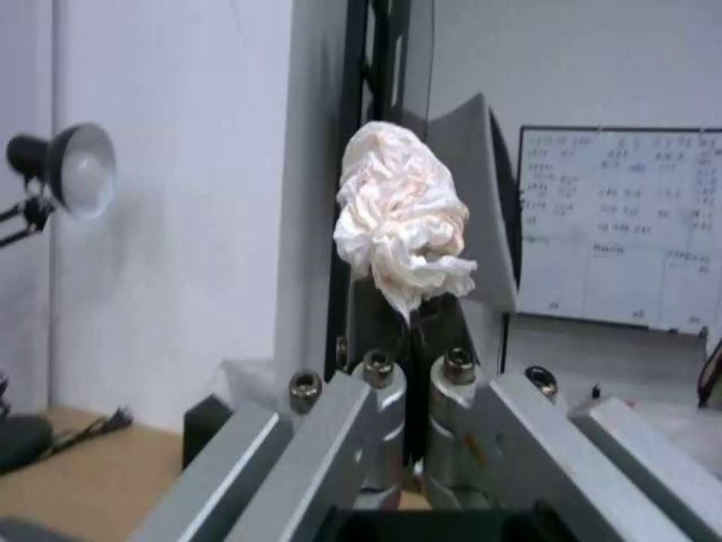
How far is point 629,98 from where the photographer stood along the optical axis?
8.187 ft

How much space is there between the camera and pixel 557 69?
257.8 centimetres

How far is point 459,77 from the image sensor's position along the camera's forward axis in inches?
107.99

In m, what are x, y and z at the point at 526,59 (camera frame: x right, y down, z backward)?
(1.173, -1.139, -2.619)

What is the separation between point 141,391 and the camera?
0.790 meters

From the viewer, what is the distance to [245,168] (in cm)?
71.1

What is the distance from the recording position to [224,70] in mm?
705

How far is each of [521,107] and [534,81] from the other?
154mm

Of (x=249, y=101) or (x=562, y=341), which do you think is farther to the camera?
(x=562, y=341)

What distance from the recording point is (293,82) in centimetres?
70.7

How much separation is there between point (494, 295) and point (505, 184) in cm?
37.8

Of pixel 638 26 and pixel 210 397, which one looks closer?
pixel 210 397

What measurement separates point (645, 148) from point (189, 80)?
107.83 inches

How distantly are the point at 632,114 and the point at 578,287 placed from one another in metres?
0.962

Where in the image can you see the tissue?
(402, 221)

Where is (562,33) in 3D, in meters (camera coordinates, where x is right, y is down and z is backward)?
(1.404, -1.252, -2.553)

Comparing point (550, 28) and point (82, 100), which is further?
point (550, 28)

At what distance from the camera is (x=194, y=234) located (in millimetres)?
744
